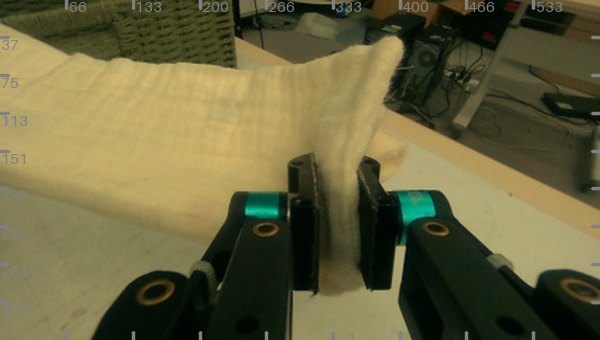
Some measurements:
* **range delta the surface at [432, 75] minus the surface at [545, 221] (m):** 1.268
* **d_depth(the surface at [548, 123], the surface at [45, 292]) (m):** 1.445
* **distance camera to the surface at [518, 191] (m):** 0.344
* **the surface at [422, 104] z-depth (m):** 1.670
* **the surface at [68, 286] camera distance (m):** 0.217
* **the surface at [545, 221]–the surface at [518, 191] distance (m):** 0.061
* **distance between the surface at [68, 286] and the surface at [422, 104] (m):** 1.735
